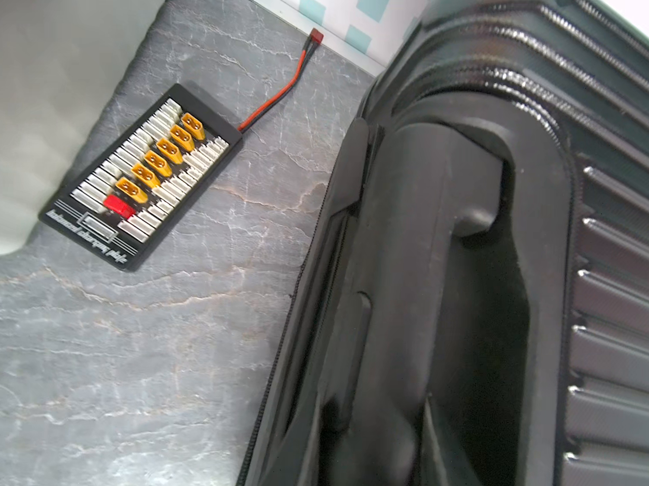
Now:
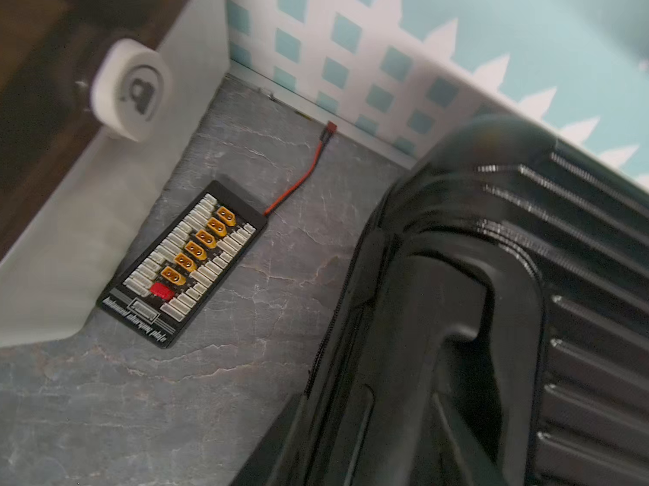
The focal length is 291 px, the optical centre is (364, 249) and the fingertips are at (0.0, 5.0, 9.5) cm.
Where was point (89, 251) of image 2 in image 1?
[22, 147]
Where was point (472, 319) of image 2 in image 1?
[487, 201]
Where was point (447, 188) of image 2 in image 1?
[447, 39]
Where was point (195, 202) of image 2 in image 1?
[155, 108]
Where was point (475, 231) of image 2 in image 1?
[486, 86]
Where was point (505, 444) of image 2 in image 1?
[536, 342]
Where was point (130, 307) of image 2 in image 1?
[81, 223]
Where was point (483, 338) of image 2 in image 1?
[500, 223]
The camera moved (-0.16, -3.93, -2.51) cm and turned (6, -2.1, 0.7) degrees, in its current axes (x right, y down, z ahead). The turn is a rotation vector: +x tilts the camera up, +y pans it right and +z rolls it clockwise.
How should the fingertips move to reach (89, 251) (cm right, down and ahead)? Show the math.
In image 1: (22, 147)
Lens distortion: small
With the camera's turn undone = (22, 147) rotated by (-6, 2.1, -0.7) degrees = (55, 187)
Parallax in y = 187 - 251 = -64 px
Pixels from centre = 187 - 249 = -62 px
Depth = (focal length × move down - pixels from centre × move ahead) / parallax = (291 × (-3.93) - (-62) × (-2.51)) / (-64) = (-1143.63 - 155.62) / (-64) = -1299.25 / (-64) = 20.3 cm
Right of the camera = (x - centre x) × depth / focal length = (89 - 364) × 20.3 / 291 = -19.2 cm
Down from the camera = (y - centre y) × depth / focal length = (251 - 249) × 20.3 / 291 = 0.1 cm
Offset = (right, down, depth) - fingertips = (-19.2, 0.1, 20.3) - (0.0, 5.0, 9.5) = (-19.2, -4.9, 10.8) cm
Between the fingers? no
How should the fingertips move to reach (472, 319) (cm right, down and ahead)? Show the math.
In image 1: (487, 201)
Lens distortion: small
With the camera's turn undone = (487, 201) rotated by (-6, 2.1, -0.7) degrees = (498, 230)
Parallax in y = 230 - 319 = -89 px
Pixels from centre = 230 - 249 = -19 px
Depth = (focal length × move down - pixels from centre × move ahead) / parallax = (291 × (-3.93) - (-19) × (-2.51)) / (-89) = (-1143.63 - 47.69) / (-89) = -1191.32 / (-89) = 13.4 cm
Right of the camera ≈ 5.0 cm
Down from the camera ≈ 3.0 cm
Offset = (right, down, depth) - fingertips = (5.0, 3.0, 13.4) - (0.0, 5.0, 9.5) = (5.0, -2.0, 3.9) cm
Between the fingers? no
